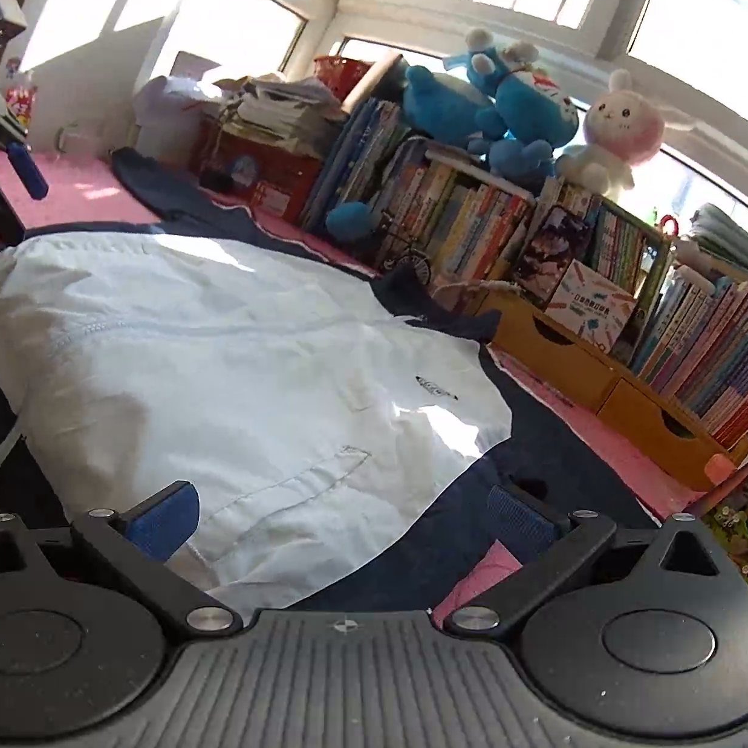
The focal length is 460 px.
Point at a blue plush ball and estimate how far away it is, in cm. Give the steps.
Pixel: (350, 222)
Edge pixels: (327, 229), (372, 214)
Apparent span = √((372 − 327)² + (229 − 214)²) = 47 px
True span ≈ 8.0 cm
Distance = focal length × true span ÷ apparent span = 460 × 8.0 ÷ 47 = 78.3 cm
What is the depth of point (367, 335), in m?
0.443
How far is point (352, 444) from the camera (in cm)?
28.1
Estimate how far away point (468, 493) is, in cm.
27.8
